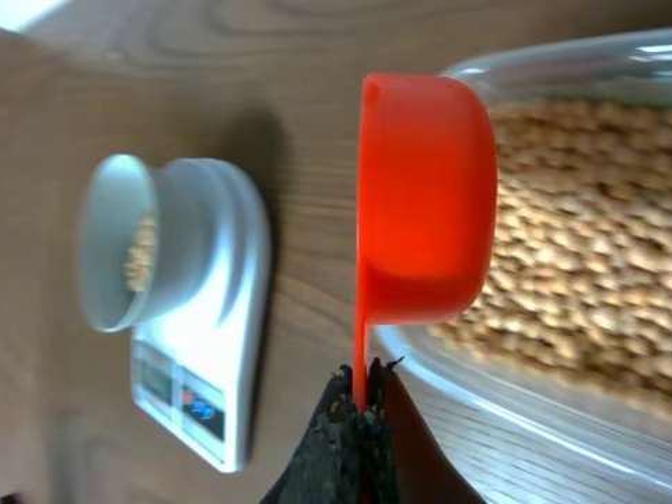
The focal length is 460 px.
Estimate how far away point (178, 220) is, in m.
0.28
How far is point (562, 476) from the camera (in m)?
0.20
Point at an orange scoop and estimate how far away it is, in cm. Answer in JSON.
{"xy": [426, 137], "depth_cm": 9.2}
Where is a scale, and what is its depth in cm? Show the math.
Location: (195, 343)
Edge pixels: (183, 160), (218, 469)
Size in pixels = √((218 − 183)² + (469 − 160)²) = 311 px
Actual size ≈ 22.6 cm
Distance = focal length × actual size ÷ size in pixels = 460 × 22.6 ÷ 311 = 33.4 cm
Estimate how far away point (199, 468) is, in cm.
36.7
